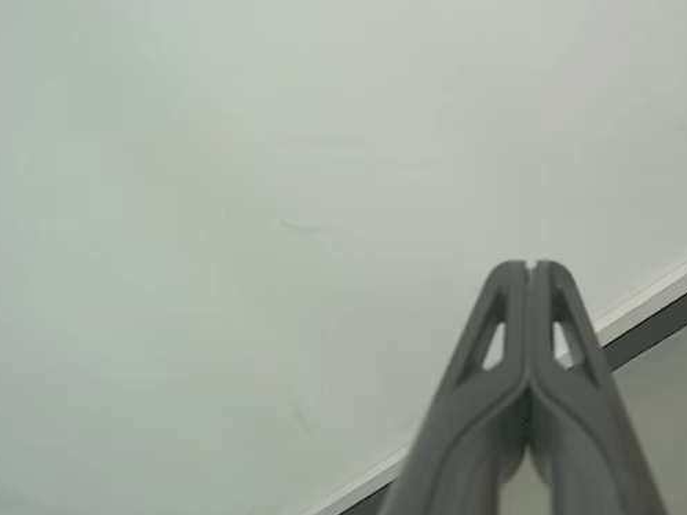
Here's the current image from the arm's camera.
Find the distance between the spot at (439, 62) and the camera. I need it in centimetres. Answer: 57
Checking: how far is the spot at (280, 237) from my camera right now (centimetres)? Answer: 70
Not the pixel distance, the real one: how far is the spot at (280, 237) from the spot at (504, 98) (centimetres)? Answer: 26
is the spot at (573, 240) closer than 27cm to the camera Answer: no
